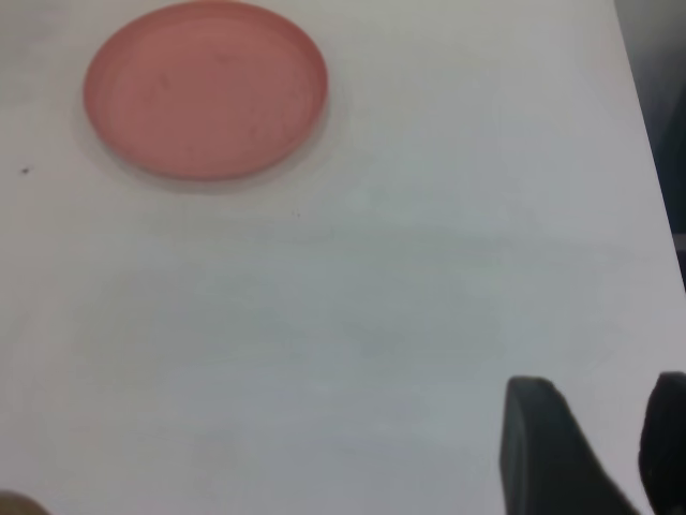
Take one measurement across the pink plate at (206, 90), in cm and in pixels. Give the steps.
Real span ≈ 20.5 cm
Edges: (84, 91), (327, 91)
Span in pixels = 327 - 84 = 243 px
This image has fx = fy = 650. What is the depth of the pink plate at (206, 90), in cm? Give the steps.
Distance from the camera = focal length · real span / span in pixels = 650 · 20.5 / 243 = 54.8 cm
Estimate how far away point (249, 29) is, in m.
0.61
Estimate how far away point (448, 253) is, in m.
0.50
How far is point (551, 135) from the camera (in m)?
0.57
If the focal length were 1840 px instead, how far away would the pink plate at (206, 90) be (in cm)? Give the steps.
Distance from the camera = focal length · real span / span in pixels = 1840 · 20.5 / 243 = 155.2 cm
